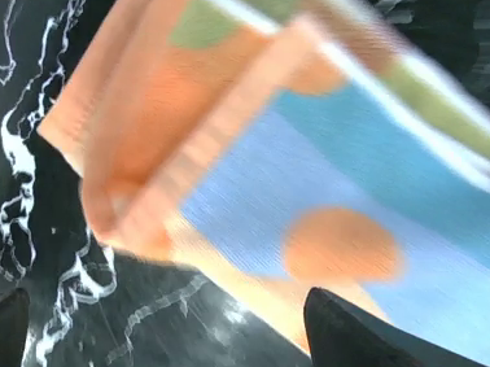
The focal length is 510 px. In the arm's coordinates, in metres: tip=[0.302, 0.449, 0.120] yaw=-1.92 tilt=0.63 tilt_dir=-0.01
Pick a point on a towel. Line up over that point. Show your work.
Towel: at (257, 135)
Going straight down, the gripper lands at: (207, 234)
Gap right in the picture ≈ 0.019 m
Gap up in the picture ≈ 0.041 m
Picture right, in the arm's axes = (cos(yaw), sin(yaw)) = (cos(-1.92), sin(-1.92)) = (-0.342, -0.940)
Picture up, in the arm's axes = (-sin(yaw), cos(yaw)) = (0.940, -0.342)
Move = gap right * picture right + gap up * picture up = 0.019 * (-0.342, -0.940) + 0.041 * (0.940, -0.342) = (0.032, -0.032) m
Goal = tip + move = (0.302, 0.449) + (0.032, -0.032) = (0.334, 0.417) m
Distance to move = sqrt(0.032^2 + (-0.032)^2) = 0.045 m
Lined up already (within 0.02 m)? 0.045 >= 0.02, so no
